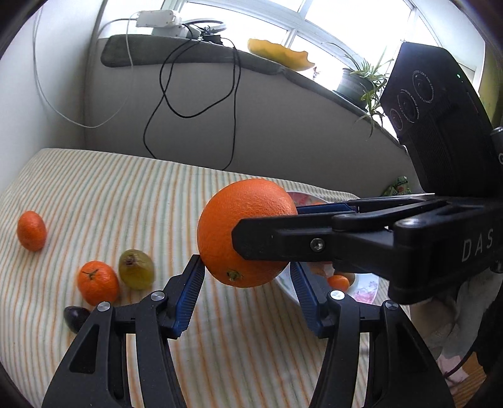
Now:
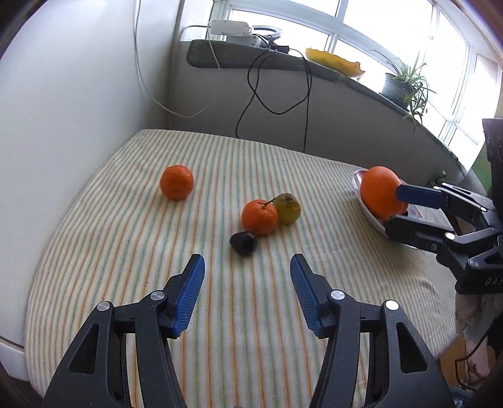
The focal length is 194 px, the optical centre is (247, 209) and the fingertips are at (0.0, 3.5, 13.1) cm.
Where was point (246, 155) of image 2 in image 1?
[123, 180]
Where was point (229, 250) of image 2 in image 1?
[66, 323]
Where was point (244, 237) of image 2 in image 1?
[70, 315]
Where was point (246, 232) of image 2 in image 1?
[74, 309]
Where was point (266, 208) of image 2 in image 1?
[94, 279]
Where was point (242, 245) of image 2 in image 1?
[72, 322]
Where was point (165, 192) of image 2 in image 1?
[22, 243]
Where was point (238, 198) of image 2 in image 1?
[90, 248]
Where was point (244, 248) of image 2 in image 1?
[73, 326]
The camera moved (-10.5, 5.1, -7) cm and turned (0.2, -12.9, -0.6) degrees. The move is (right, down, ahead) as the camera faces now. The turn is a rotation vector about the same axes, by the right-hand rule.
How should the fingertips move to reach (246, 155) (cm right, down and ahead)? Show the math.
In image 1: (123, 180)
Lens distortion: too large to triangulate
Estimated depth ~ 30.9 cm
Right of the camera ~ -0.2 cm
Down from the camera ~ -8.9 cm
Offset = (right, down, depth) - fingertips = (-0.2, -8.9, 30.9) - (0.0, 3.5, 13.1) = (-0.2, -12.4, 17.8) cm
Would the fingertips close on that exact spot? no
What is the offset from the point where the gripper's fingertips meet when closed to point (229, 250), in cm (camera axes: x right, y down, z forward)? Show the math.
In image 1: (66, 323)
Lens distortion: too large to triangulate
Estimated depth ~ 18.0 cm
Right of the camera = (x - centre x) * depth / focal length = (229 - 247) * 18.0 / 194 = -1.7 cm
Down from the camera = (y - centre y) * depth / focal length = (250 - 209) * 18.0 / 194 = 3.8 cm
Offset = (right, down, depth) - fingertips = (-1.7, 3.8, 18.0) - (0.0, 3.5, 13.1) = (-1.7, 0.3, 4.9) cm
Would the fingertips close on that exact spot? no
